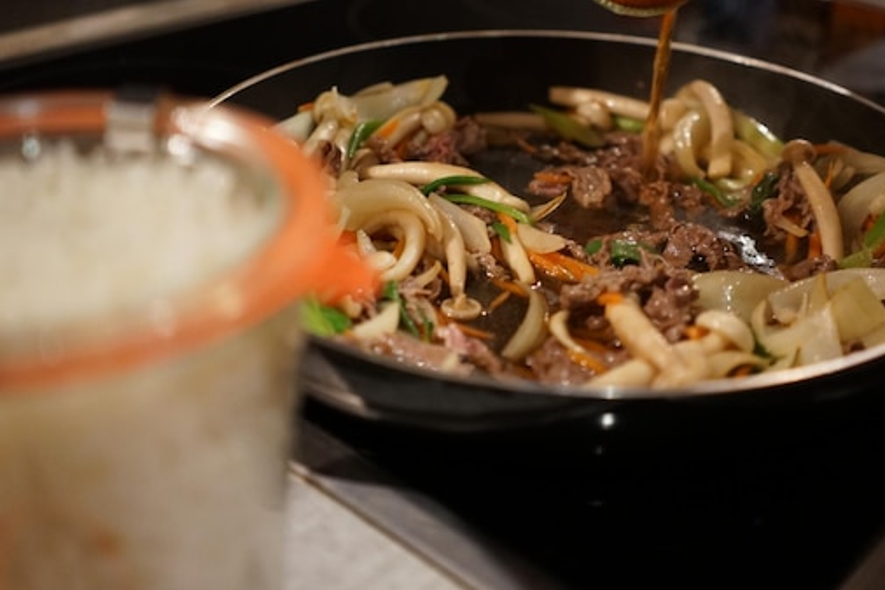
### Now find how far the green onion piece near (880, 228) is from the pan rim near (707, 386). Use mm.
200 mm.

### Which is further off, the sliced onion near (529, 326) or the pan rim?
The sliced onion.

### Which one is more in the foreground, the spot at pixel (504, 104) or the green onion piece near (880, 228)?
The green onion piece near (880, 228).

### How far would I have to move to get from the sliced onion near (529, 326) to the spot at pixel (504, 104) in a straight line? Use mm.
202 mm.

### Distance of the spot at pixel (326, 433) from the lens? Use mm.
504 mm.

### Work out how far the spot at pixel (693, 436) is from the camera's viewpoint. Use mm.
472 mm.

### The spot at pixel (326, 433) and the spot at pixel (578, 447): distance? Use mm.
86 mm.

